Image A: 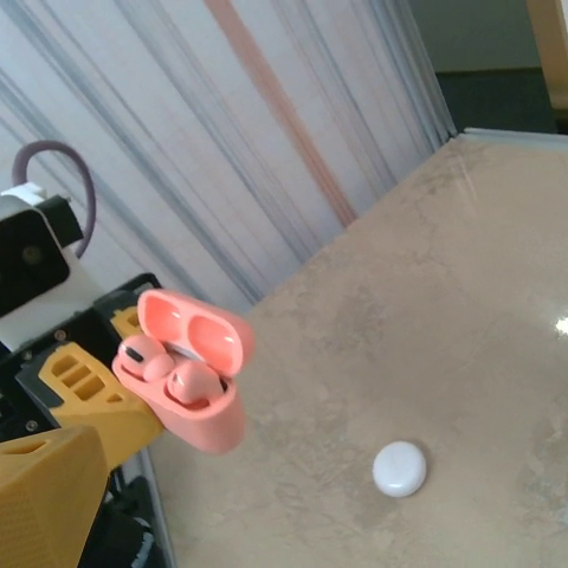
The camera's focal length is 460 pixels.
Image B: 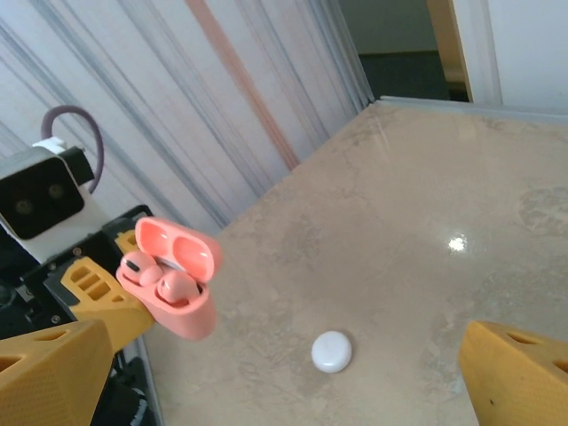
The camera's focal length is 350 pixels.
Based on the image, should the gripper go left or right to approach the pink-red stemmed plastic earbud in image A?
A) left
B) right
A
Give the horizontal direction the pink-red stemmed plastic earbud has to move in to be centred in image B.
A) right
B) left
A
